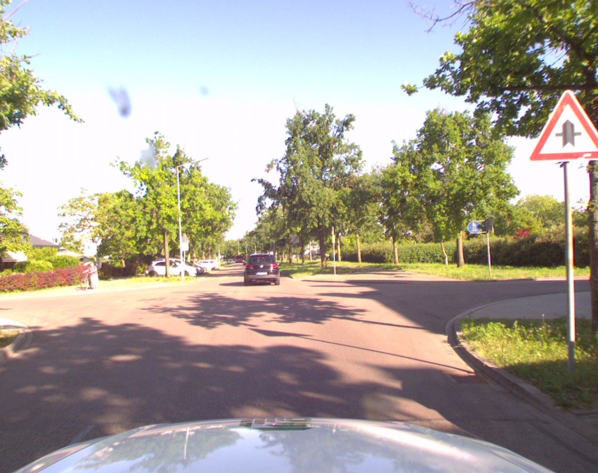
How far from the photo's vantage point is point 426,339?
297 inches

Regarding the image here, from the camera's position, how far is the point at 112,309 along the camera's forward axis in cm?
1350

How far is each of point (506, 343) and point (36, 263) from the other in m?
31.4

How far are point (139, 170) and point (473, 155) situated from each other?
77.0 ft

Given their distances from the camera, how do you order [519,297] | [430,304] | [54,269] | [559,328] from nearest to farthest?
[559,328], [430,304], [519,297], [54,269]

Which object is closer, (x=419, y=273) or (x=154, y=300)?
(x=154, y=300)

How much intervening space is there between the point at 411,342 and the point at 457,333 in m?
0.89

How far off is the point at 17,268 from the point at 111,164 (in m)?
9.70

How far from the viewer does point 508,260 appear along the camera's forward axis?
33116 mm

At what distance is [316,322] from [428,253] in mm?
42602

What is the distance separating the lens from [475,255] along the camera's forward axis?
40380 mm

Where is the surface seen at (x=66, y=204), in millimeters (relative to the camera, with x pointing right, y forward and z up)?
(-24093, 44100, 3207)

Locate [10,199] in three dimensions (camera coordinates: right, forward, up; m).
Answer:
(-20.51, 30.05, 2.63)

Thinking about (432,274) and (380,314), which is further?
(432,274)

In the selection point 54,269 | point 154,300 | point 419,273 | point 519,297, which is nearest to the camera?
point 519,297

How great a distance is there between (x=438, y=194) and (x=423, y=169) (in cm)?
203

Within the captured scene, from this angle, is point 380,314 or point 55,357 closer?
point 55,357

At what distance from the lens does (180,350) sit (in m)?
7.00

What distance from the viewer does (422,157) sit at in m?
27.6

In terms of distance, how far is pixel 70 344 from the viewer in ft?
27.2

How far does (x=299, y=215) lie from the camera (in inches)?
1300

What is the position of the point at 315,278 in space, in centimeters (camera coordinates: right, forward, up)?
(98, 2684, -253)

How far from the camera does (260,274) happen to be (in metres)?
21.2
